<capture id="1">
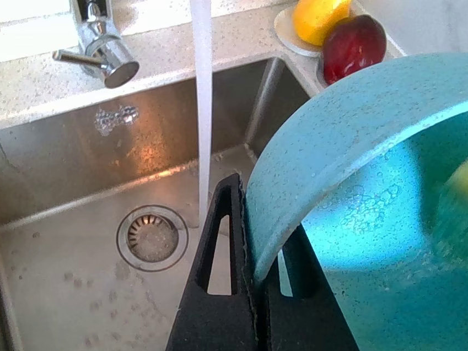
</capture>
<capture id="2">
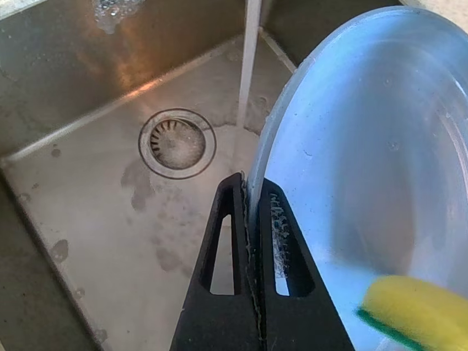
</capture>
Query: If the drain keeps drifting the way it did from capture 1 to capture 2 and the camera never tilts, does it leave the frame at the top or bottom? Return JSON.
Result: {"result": "top"}
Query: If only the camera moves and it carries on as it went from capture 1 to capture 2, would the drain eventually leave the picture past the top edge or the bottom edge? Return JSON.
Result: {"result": "the top edge"}
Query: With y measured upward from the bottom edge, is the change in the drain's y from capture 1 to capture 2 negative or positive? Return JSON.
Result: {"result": "positive"}
